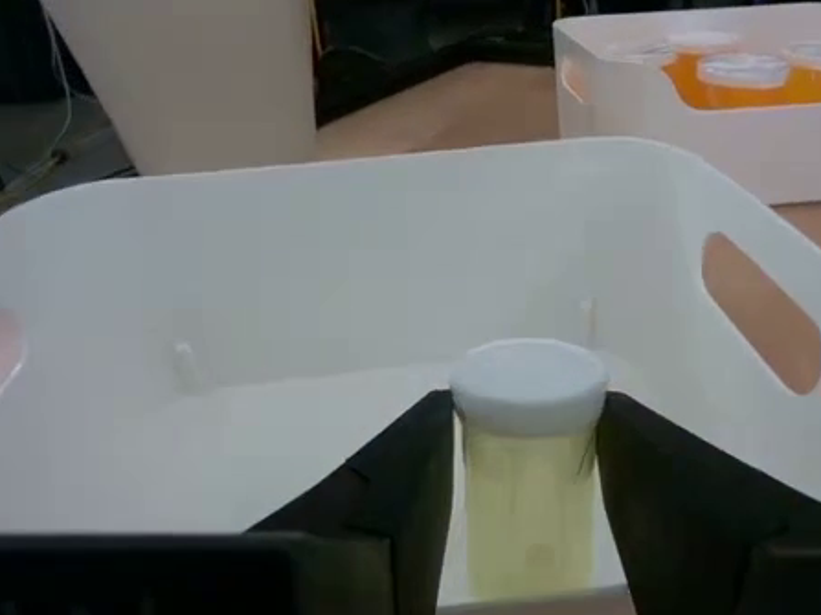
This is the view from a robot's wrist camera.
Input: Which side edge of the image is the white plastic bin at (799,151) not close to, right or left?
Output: Left
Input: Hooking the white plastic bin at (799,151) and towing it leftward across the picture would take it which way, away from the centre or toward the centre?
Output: Toward the centre
